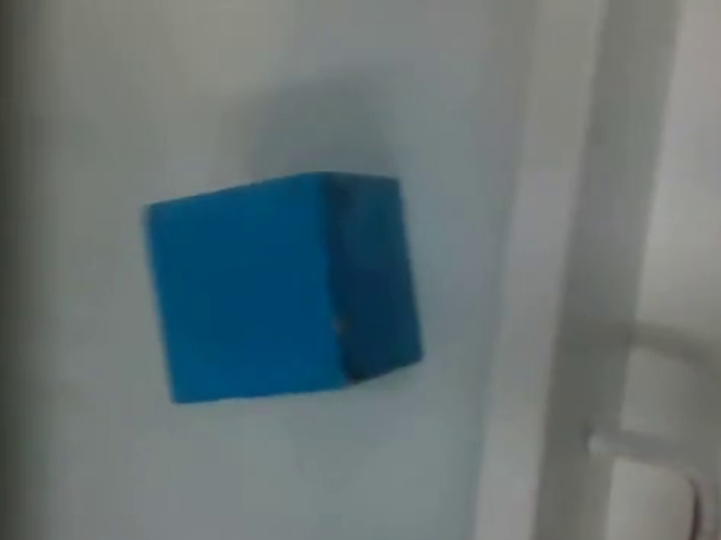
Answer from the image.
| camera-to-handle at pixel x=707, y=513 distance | 22.4 centimetres |
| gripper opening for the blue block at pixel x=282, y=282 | 6.9 centimetres |
